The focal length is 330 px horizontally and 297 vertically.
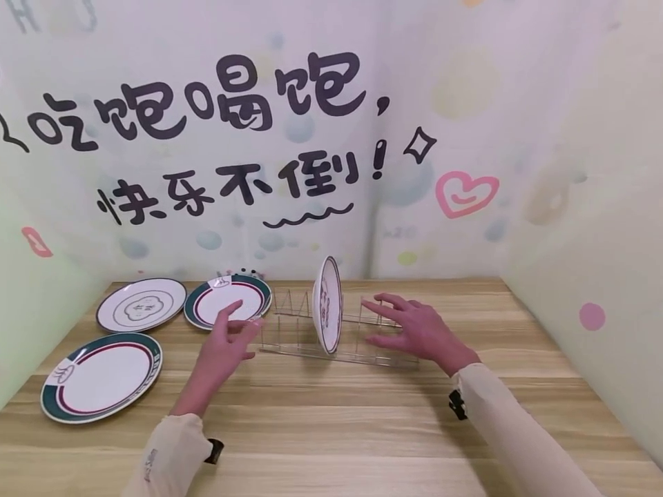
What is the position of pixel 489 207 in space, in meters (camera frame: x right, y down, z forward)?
(0.341, -0.097, 0.759)

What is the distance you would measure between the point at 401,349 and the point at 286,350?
0.719 feet

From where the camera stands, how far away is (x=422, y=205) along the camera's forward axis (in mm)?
756

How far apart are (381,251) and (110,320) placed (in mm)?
650

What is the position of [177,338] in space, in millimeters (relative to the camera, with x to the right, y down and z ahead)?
(-327, 211, 667)

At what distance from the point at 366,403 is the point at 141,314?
0.527 metres

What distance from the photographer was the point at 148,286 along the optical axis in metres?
0.788

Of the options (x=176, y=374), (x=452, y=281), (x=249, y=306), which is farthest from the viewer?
(x=452, y=281)

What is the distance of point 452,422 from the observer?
53.7 cm

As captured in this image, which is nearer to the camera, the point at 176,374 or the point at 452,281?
the point at 176,374

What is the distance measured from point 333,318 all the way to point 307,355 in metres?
0.095

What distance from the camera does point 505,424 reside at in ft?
1.376

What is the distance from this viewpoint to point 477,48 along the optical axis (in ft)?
1.880

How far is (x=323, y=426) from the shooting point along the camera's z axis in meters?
0.516

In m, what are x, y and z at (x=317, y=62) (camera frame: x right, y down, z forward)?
(-0.023, -0.333, 0.536)

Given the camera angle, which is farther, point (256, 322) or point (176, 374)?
point (176, 374)

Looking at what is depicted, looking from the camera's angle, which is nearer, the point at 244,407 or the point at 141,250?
the point at 244,407

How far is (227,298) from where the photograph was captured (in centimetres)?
76.1

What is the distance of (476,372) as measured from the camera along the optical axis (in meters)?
0.479

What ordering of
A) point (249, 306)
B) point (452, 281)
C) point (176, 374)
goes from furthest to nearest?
point (452, 281)
point (249, 306)
point (176, 374)

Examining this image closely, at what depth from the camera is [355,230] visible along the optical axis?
76.3 centimetres

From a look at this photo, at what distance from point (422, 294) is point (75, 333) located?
778mm

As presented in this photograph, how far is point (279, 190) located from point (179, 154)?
208 millimetres
